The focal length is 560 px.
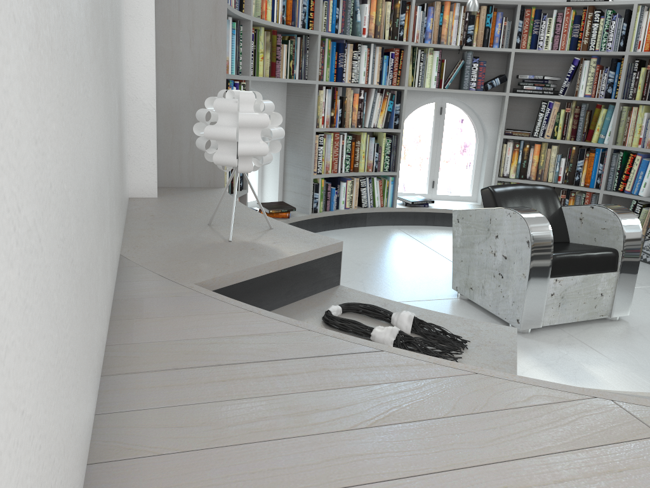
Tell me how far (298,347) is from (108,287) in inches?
18.1

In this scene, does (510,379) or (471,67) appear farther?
(471,67)

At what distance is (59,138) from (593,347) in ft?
9.78

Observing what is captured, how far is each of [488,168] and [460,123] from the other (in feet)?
89.4

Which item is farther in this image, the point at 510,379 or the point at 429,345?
the point at 429,345

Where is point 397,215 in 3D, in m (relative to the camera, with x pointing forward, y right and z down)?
(5.32, 0.68, -0.11)

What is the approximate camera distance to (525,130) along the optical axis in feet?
17.3

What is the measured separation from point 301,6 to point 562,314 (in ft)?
9.53

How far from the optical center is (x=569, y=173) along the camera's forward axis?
16.6 ft

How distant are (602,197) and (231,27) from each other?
345cm

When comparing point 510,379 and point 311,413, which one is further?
point 510,379

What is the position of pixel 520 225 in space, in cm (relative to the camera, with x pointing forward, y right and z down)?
(300, 104, -1)

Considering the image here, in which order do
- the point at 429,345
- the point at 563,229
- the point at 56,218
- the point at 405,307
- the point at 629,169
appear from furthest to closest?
1. the point at 629,169
2. the point at 563,229
3. the point at 405,307
4. the point at 429,345
5. the point at 56,218

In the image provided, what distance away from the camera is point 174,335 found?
1.25 metres

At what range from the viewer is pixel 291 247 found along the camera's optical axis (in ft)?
6.50

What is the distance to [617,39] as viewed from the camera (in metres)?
4.65

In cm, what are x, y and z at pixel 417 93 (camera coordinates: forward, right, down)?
(542, 89, -128)

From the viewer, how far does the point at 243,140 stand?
1.95 metres

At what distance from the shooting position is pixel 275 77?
14.0 ft

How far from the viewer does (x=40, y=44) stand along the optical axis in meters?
0.53

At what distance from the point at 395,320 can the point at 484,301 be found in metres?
1.70

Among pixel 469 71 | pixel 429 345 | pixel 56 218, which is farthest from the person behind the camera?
pixel 469 71

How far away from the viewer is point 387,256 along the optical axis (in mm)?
4350
